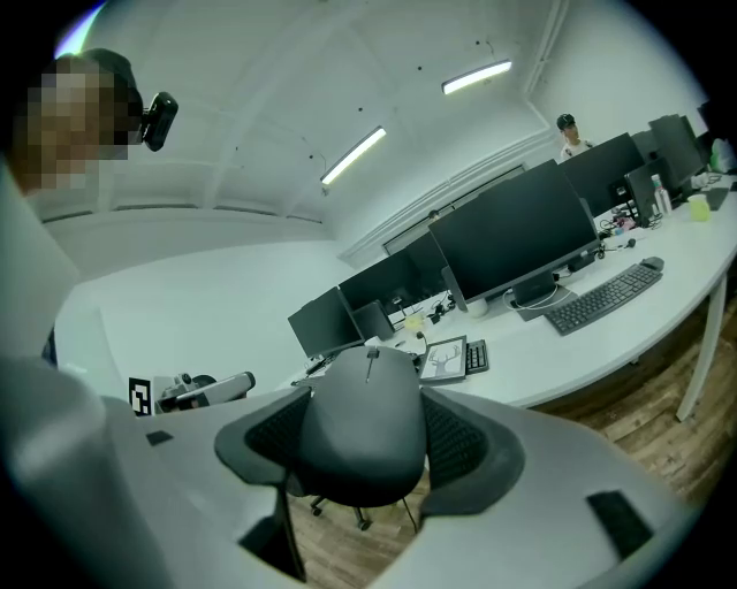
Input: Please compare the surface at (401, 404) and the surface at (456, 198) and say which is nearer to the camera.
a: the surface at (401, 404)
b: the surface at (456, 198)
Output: a
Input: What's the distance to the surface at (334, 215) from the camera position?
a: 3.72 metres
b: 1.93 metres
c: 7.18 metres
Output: a
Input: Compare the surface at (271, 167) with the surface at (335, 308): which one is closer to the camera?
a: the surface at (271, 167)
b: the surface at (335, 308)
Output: b
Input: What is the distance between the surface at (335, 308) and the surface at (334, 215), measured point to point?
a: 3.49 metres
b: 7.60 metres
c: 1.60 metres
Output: a
